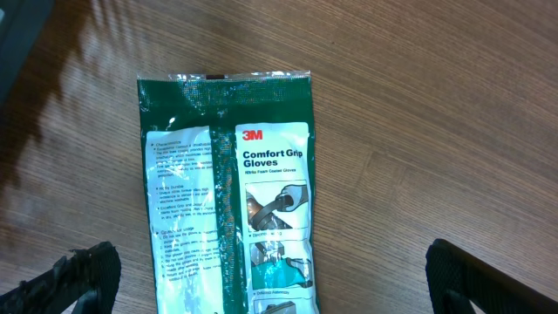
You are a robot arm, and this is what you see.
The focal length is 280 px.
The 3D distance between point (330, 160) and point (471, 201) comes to 0.148 meters.
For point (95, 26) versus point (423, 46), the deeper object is point (423, 46).
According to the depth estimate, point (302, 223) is 0.228 meters from the camera.
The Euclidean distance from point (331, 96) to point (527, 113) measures 0.212 meters.
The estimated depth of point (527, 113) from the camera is 0.290 meters.
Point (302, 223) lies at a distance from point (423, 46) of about 0.208 meters.
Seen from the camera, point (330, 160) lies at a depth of 0.254 meters.
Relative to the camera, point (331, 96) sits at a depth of 0.257 meters.
